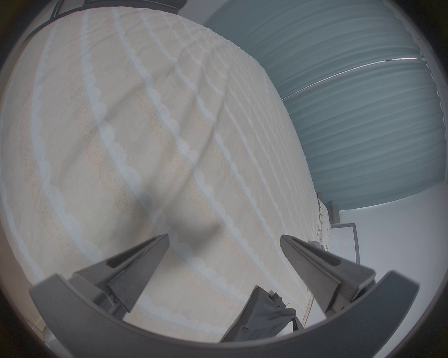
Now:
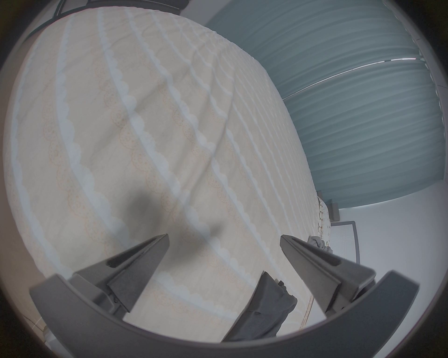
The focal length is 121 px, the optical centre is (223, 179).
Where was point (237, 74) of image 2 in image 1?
[231, 73]
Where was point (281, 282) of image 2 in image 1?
[276, 294]
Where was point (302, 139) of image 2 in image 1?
[302, 140]
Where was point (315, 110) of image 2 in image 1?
[315, 110]
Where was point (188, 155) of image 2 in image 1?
[165, 167]
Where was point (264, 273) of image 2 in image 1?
[256, 287]
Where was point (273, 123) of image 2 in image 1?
[271, 124]
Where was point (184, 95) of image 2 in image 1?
[164, 97]
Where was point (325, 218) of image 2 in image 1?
[325, 221]
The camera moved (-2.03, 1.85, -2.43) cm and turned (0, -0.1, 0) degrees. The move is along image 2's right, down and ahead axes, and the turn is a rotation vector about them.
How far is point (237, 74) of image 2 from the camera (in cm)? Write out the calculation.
Same point in image 1: (231, 73)
Lens distortion: too large to triangulate
Depth ≈ 33.7 cm
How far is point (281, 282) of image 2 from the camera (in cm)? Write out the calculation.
Same point in image 1: (276, 294)
Lens distortion: too large to triangulate
Depth ≈ 24.1 cm
